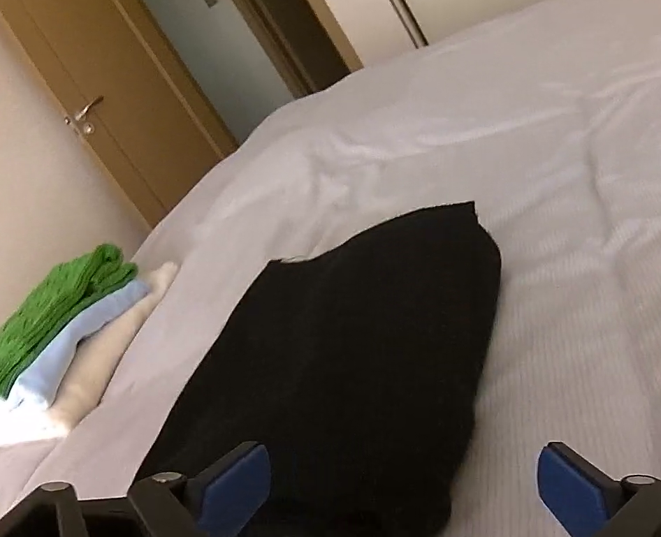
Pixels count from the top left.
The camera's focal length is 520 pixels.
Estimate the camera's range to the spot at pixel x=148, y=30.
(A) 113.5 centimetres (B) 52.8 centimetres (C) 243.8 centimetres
(C)
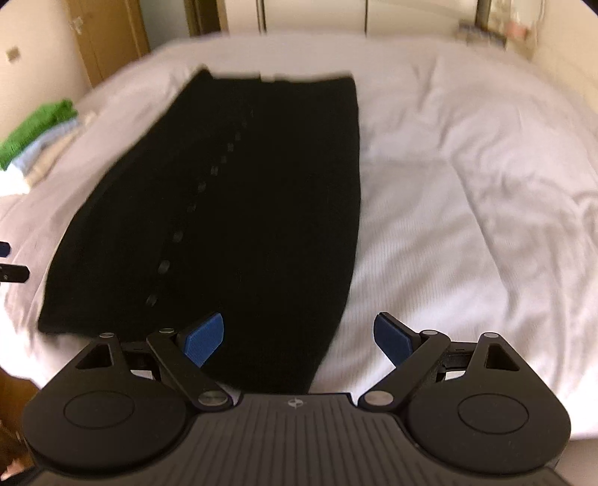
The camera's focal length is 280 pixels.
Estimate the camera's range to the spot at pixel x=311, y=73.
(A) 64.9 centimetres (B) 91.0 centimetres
(A)
